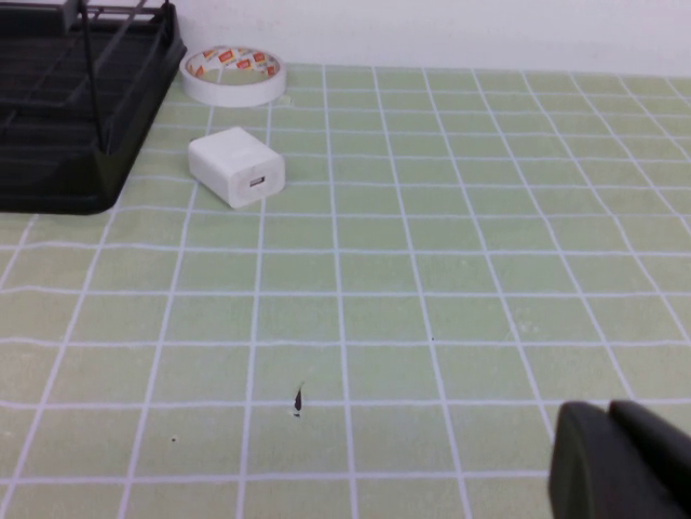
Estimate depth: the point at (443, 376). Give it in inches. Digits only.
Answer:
13.8
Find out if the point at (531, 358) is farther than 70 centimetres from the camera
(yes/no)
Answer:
No.
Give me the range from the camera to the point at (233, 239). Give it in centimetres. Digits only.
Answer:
42.1
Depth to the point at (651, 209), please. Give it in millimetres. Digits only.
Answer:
487
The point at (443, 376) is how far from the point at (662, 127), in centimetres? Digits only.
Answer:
38.1
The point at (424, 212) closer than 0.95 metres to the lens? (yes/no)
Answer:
Yes.
